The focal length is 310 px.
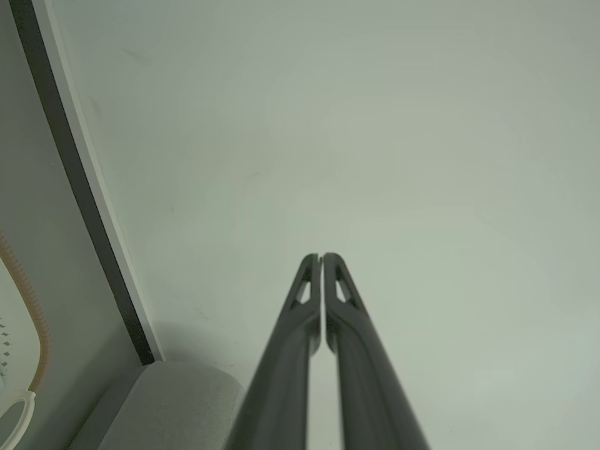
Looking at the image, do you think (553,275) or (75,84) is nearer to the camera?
(75,84)

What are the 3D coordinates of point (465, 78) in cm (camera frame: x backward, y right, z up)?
(-50.6, 28.2, 24.9)

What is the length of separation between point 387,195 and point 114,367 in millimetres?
775

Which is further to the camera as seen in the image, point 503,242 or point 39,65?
point 503,242

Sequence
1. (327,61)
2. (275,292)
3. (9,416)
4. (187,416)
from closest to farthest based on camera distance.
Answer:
(9,416)
(327,61)
(187,416)
(275,292)

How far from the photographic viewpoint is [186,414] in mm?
596

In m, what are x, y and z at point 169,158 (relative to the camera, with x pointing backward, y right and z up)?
(-0.602, -0.251, 0.128)

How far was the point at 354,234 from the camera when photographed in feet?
2.131

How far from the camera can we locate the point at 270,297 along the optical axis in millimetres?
739

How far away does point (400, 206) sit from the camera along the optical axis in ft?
2.022

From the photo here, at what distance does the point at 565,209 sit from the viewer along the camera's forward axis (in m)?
0.594

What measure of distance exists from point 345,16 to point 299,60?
97 mm

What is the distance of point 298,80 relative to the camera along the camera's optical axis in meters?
0.527

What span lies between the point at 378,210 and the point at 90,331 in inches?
27.11

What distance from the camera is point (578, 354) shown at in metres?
0.761

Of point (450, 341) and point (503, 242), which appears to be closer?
point (503, 242)

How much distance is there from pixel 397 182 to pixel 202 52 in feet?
1.359

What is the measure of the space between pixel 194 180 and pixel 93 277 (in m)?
0.338

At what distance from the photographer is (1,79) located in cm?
49.0

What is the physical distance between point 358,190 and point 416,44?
0.863ft

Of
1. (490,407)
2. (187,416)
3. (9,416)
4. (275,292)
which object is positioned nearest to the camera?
(9,416)

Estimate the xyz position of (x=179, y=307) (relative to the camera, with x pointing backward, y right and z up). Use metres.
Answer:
(-0.772, -0.303, -0.207)

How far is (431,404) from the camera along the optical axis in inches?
34.85
